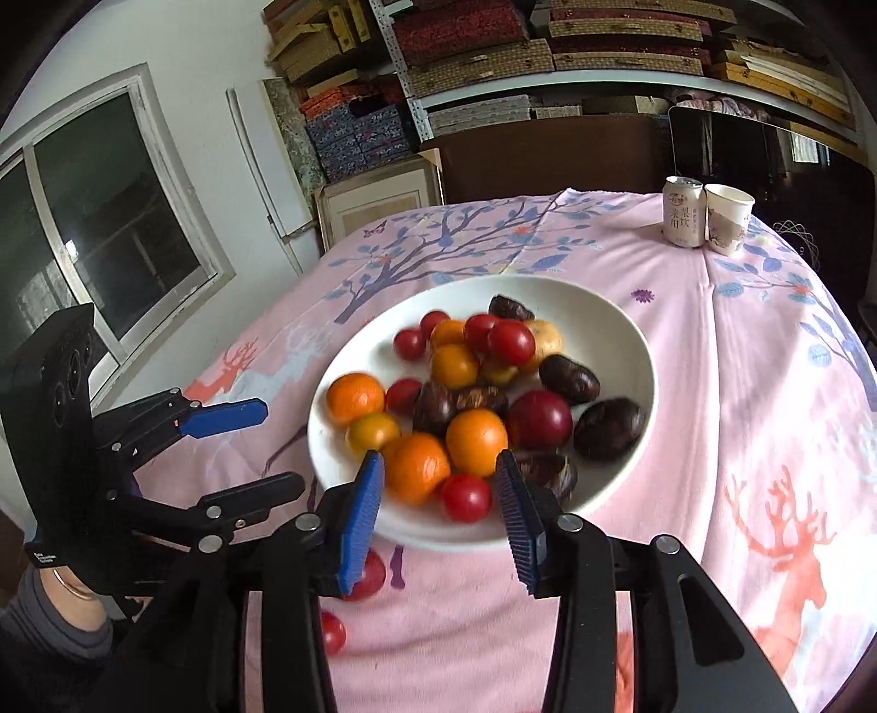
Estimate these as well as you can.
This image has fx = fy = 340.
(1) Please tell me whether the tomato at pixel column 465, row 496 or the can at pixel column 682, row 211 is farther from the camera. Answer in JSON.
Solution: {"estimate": "can"}
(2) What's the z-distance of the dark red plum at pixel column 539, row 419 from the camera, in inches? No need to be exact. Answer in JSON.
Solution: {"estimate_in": 7}
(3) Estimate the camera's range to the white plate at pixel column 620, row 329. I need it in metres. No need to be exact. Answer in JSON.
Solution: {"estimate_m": 0.23}
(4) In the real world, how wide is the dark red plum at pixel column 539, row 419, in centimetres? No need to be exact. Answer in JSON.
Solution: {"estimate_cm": 4}
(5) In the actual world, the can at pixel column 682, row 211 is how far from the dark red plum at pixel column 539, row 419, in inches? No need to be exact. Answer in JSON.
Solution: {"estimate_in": 15}
